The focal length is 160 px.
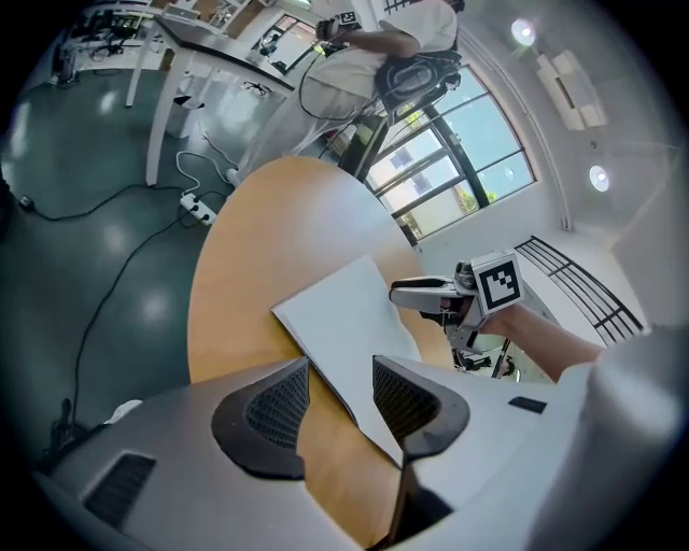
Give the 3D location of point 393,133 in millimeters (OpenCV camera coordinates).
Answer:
(1273, -3624, 3157)

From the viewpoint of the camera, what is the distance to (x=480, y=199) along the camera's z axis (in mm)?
3131

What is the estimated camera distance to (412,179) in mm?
3603

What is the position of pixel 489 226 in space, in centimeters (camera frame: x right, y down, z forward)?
(371.4, -133.9, 318.9)

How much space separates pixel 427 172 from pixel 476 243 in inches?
87.12

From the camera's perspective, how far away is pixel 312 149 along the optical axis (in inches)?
98.84

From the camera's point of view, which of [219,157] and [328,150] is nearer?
[219,157]

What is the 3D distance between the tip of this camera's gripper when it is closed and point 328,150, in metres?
4.14

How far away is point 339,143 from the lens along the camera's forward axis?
287.1cm

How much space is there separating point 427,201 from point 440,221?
620mm

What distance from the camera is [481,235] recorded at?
3357mm

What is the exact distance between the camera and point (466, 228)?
3465mm

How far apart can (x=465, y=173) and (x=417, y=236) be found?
207.0 cm

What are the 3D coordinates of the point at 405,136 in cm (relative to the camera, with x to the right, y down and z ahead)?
(155.5, -354.2, 310.4)

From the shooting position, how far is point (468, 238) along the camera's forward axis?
11.599 feet

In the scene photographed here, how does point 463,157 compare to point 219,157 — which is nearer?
point 219,157

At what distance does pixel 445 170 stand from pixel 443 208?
3.157ft

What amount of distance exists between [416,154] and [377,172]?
1.10 m

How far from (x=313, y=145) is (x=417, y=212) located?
9.823ft

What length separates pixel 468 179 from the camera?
119.61 inches

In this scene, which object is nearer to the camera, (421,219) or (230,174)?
(230,174)

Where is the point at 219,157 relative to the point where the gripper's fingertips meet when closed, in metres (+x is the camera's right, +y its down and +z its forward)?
(-1.020, -1.057, 0.851)

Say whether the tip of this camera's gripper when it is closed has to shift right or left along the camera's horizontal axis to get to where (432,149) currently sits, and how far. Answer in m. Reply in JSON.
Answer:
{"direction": "right", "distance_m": 2.193}

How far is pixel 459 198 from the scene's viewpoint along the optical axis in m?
3.38
